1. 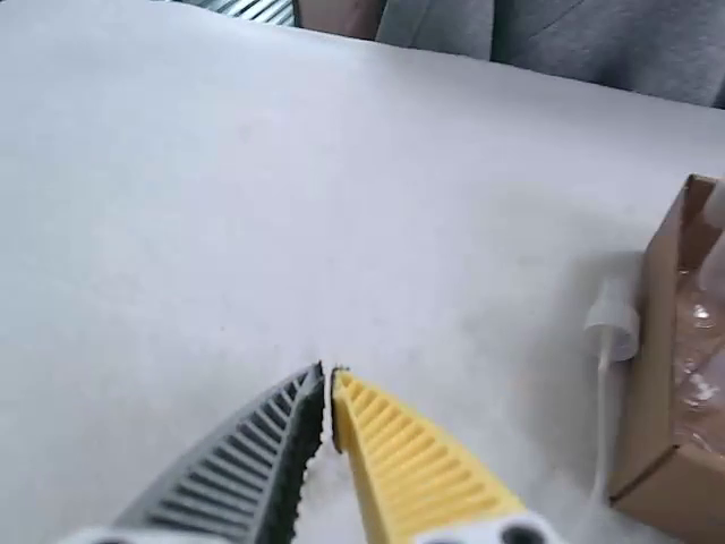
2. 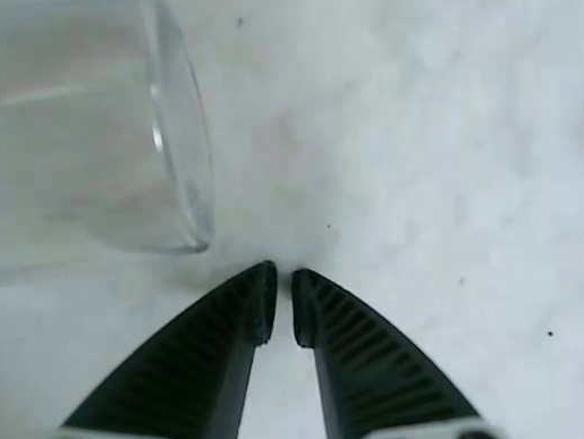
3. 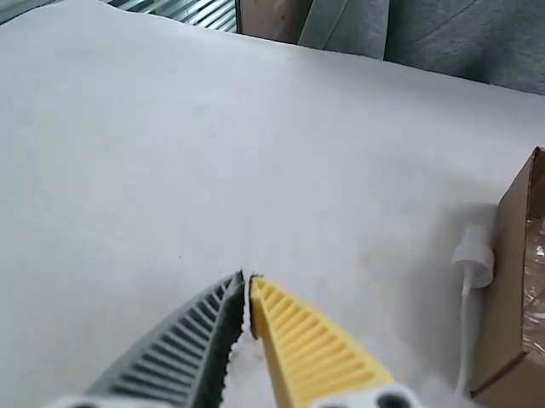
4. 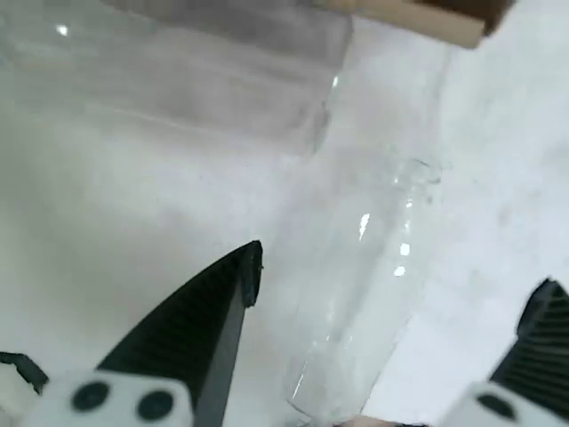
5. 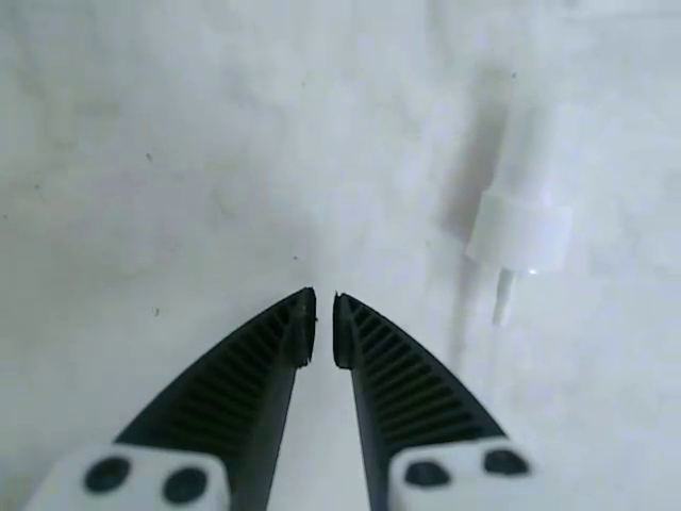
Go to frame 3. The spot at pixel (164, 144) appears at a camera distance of 32.3 centimetres.
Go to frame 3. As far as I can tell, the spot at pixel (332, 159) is 31.3 centimetres from the camera.
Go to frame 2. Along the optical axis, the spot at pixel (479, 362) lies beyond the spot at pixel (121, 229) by 2.6 centimetres.
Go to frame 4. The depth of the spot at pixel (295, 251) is 17.0 centimetres.
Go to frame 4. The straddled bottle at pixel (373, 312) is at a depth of 18.5 centimetres.
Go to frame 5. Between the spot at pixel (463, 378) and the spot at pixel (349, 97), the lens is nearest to the spot at pixel (349, 97).
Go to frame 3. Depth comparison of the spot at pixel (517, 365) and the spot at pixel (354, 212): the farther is the spot at pixel (354, 212).
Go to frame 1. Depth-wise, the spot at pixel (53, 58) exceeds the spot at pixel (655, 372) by 22.0 centimetres.
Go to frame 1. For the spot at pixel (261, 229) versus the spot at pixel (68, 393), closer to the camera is the spot at pixel (68, 393).
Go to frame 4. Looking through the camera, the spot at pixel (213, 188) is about 15.9 centimetres away.
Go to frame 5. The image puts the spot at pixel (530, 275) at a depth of 14.1 centimetres.
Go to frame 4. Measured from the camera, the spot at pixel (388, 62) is 13.5 centimetres away.
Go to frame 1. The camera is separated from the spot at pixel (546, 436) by 21.5 centimetres.
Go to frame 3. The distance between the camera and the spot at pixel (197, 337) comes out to 10.1 centimetres.
